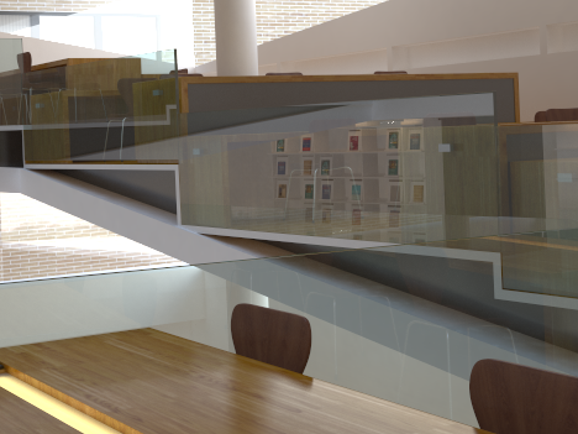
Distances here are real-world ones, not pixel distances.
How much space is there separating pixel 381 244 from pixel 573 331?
76.5 inches

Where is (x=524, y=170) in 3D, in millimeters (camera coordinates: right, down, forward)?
(1087, -221, 5159)

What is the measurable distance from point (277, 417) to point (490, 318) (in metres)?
1.87

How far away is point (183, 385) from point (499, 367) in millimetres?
717

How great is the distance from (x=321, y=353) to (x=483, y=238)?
74 cm

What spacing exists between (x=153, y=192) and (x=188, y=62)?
7684mm

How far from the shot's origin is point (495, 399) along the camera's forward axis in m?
2.26

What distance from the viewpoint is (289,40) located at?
13387 mm

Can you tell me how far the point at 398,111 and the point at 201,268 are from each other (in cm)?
264

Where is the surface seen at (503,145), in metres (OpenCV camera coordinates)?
(1.01, -0.34, 5.24)

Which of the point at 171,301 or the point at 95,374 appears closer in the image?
the point at 95,374

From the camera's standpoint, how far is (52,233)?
14663 mm

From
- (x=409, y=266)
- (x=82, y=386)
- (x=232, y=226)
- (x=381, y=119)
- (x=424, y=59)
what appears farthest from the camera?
(x=424, y=59)

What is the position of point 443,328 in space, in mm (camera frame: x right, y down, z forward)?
(528, 378, 3841)

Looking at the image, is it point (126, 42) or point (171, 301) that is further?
point (126, 42)

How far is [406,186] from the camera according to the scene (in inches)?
227

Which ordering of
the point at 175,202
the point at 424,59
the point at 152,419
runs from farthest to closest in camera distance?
the point at 424,59
the point at 175,202
the point at 152,419

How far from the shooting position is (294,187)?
6.53m

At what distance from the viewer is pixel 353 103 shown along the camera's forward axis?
605 centimetres

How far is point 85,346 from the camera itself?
9.85 ft

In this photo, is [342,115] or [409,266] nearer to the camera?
[409,266]

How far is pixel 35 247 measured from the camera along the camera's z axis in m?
14.5

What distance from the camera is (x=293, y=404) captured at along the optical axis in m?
2.32
